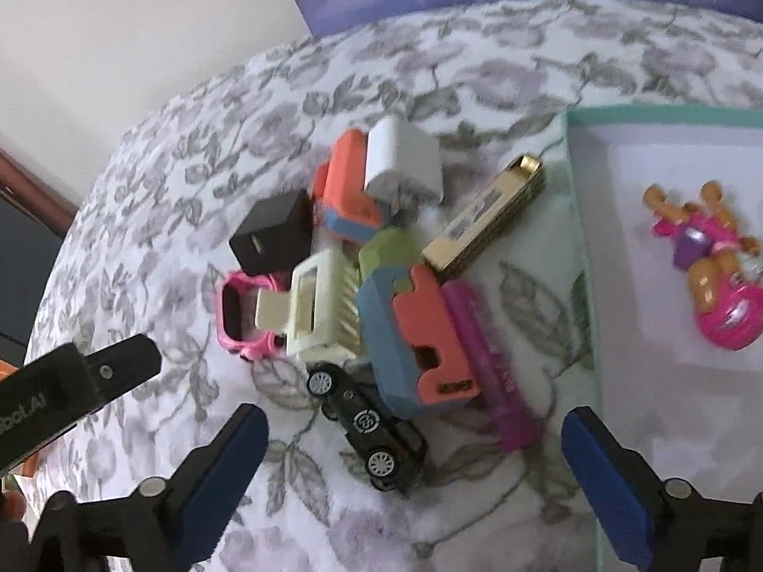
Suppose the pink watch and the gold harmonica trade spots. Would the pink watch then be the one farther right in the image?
Yes.
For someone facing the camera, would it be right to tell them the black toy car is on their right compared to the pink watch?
No.
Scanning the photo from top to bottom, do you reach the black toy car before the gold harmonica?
No.
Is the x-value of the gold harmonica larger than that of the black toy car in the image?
Yes.
